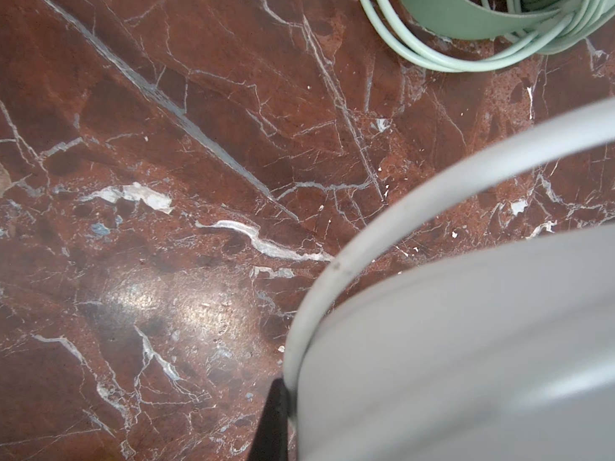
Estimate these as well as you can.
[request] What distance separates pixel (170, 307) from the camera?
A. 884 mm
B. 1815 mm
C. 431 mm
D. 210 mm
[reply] D.
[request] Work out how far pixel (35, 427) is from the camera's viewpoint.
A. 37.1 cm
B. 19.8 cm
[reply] B.
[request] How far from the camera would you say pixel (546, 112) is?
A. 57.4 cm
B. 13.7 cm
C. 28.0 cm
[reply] C.
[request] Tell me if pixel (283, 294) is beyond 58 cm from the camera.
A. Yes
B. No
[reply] B.
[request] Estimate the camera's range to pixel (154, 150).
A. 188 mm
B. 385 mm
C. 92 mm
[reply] A.
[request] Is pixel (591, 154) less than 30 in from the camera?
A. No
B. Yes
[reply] B.
